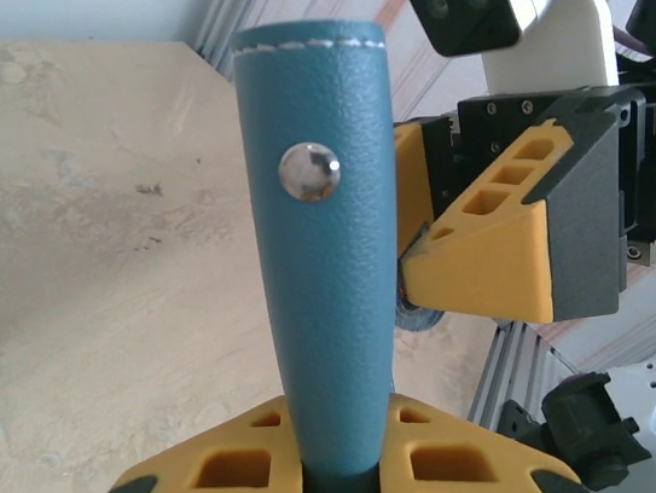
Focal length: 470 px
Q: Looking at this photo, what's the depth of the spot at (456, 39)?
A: Around 17.3 cm
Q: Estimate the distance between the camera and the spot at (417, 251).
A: Around 12.7 cm
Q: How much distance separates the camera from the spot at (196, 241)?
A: Around 50.2 cm
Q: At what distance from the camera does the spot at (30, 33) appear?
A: Around 64.3 cm
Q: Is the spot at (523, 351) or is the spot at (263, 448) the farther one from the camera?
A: The spot at (523, 351)
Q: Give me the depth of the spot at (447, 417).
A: Around 7.9 cm
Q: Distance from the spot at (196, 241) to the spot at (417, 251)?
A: Around 40.9 cm
